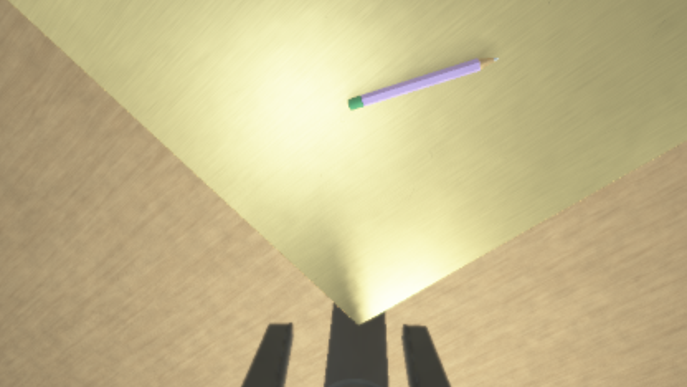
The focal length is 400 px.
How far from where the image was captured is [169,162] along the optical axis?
117.4 centimetres

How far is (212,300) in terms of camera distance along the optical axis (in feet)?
4.642

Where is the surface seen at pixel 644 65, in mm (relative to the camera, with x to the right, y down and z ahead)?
(248, -105, 329)

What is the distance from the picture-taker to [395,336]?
1.448 metres

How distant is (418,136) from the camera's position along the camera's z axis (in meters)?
0.368

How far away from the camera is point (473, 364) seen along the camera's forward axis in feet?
4.904

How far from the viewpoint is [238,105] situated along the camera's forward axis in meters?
0.365

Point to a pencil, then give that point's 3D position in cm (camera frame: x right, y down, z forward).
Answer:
(418,83), at (6.3, -9.2, 33.7)

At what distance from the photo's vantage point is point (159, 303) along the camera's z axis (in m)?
1.436

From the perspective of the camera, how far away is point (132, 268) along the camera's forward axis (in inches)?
53.85

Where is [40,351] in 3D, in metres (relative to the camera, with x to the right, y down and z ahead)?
(-1.215, 0.633, 1.594)
